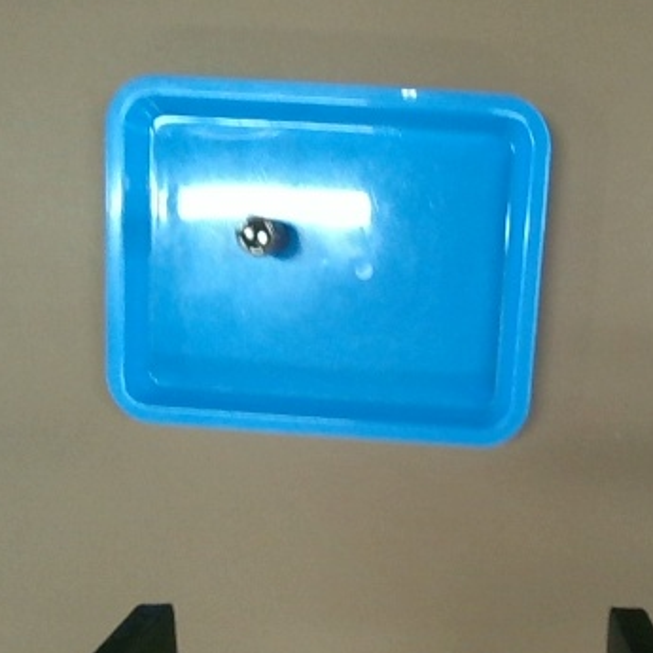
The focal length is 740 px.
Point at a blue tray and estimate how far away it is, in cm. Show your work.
Position in the image: (383, 317)
Edge pixels: (106, 245), (538, 272)
Size in the image = sqrt((538 - 106)^2 + (272 - 245)^2) = 433 px
Physical size: about 33.3 cm
Depth = focal length * physical size / size in the image = 740 * 33.3 / 433 = 56.9 cm
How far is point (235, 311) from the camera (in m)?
0.589
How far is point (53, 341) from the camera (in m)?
0.597
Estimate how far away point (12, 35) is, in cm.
56.2
